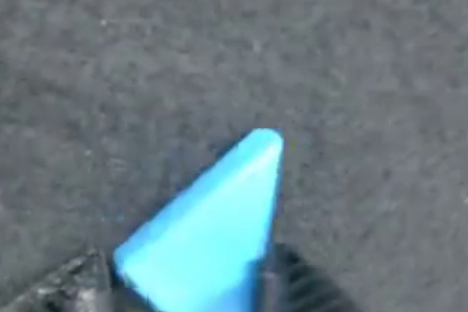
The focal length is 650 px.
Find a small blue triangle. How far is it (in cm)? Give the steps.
Pixel: (204, 240)
Edge pixels: (137, 231), (265, 255)
Size in pixels = √((265 - 137)² + (255 - 231)²) = 130 px
True size ≈ 2.4 cm
Depth = focal length · true size / size in pixels = 650 · 2.4 / 130 = 12.0 cm
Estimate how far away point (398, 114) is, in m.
0.124
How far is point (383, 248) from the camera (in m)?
0.134
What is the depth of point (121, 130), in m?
0.112
